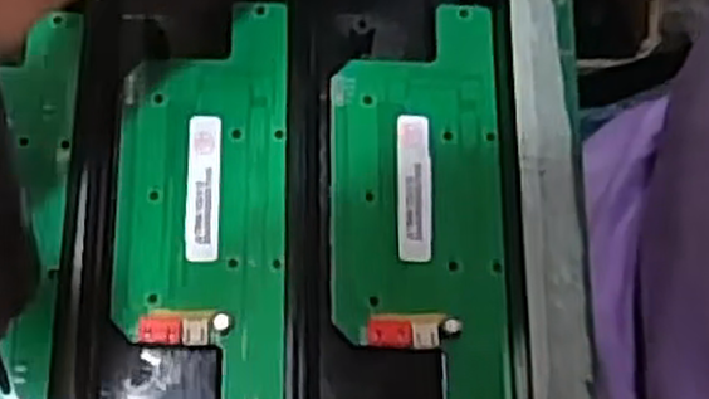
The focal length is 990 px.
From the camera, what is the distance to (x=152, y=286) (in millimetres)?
303

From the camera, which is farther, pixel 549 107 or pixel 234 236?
pixel 549 107

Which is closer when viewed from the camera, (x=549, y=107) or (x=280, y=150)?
(x=280, y=150)

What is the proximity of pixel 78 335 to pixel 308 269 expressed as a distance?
77mm

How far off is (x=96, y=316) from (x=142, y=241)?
0.029 metres

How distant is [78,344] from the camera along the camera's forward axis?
0.305m

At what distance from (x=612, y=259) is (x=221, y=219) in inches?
7.10

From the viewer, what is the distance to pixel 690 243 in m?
0.325

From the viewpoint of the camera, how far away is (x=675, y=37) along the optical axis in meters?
1.179

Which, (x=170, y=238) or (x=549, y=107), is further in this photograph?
(x=549, y=107)

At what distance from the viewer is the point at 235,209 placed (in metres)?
0.317

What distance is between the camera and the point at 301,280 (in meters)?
0.315

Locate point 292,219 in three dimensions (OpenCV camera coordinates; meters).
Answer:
(-0.020, 0.006, 0.319)

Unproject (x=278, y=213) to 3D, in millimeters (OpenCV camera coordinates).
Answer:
(-25, 4, 317)

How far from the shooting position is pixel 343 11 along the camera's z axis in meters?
0.349

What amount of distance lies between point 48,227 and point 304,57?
0.341 feet

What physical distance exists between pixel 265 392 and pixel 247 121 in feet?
0.293

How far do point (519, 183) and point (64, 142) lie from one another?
150mm

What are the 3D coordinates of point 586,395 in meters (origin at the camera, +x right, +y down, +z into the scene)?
(0.072, 0.062, 0.324)

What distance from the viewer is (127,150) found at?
0.320 metres

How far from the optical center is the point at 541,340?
1.052 feet
